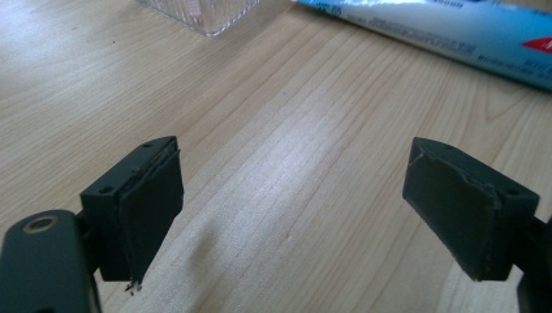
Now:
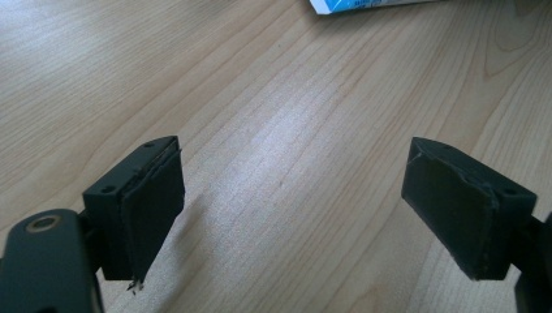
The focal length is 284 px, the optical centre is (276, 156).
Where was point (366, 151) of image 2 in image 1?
[371, 200]
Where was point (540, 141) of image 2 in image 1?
[547, 186]
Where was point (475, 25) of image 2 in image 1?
[475, 67]
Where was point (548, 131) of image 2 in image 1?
out of view
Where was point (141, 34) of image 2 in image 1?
[153, 85]
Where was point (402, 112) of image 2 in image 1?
[406, 158]
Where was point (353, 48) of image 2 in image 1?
[356, 94]
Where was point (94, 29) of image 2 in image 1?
[110, 81]
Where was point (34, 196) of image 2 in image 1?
hidden
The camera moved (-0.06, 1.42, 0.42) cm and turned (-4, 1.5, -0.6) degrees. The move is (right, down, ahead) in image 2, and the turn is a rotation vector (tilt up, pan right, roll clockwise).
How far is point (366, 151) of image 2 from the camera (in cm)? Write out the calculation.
Match in image 1: (371, 200)
Lens distortion: small
Corrected for the turn = (371, 200) rotated by (4, -1.5, 0.6) degrees = (362, 181)
Disparity in y = 181 - 151 = 30 px
Pixels from centre = 181 - 156 = 25 px
Depth = (focal length * move down - pixels from centre * move ahead) / disparity = (284 * 1.42 - 25 * 0.42) / 30 = (403.28 - 10.5) / 30 = 392.78 / 30 = 13.1 cm
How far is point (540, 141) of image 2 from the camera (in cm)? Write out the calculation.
Match in image 1: (547, 186)
Lens distortion: small
Corrected for the turn = (547, 186) rotated by (4, -1.5, 0.6) degrees = (532, 168)
Disparity in y = 168 - 141 = 27 px
Pixels from centre = 168 - 156 = 12 px
Depth = (focal length * move down - pixels from centre * move ahead) / disparity = (284 * 1.42 - 12 * 0.42) / 27 = (403.28 - 5.04) / 27 = 398.24 / 27 = 14.7 cm
